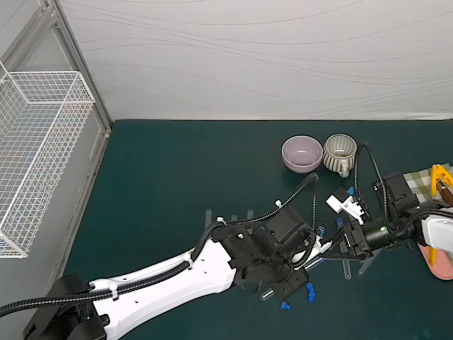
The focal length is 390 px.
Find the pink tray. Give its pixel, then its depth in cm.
(446, 185), 106.1 cm
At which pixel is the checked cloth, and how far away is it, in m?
(421, 179), 1.083 m
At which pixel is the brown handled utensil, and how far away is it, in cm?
(449, 198), 103.9 cm
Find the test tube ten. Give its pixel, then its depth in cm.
(366, 261), 92.8 cm
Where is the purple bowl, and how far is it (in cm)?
(302, 154), 112.0 cm
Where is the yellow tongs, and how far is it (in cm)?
(437, 172), 106.7 cm
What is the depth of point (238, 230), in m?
0.59
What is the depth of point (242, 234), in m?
0.58
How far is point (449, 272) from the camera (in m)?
0.92
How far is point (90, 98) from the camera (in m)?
0.81
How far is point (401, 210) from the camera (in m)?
0.74
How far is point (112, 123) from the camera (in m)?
1.24
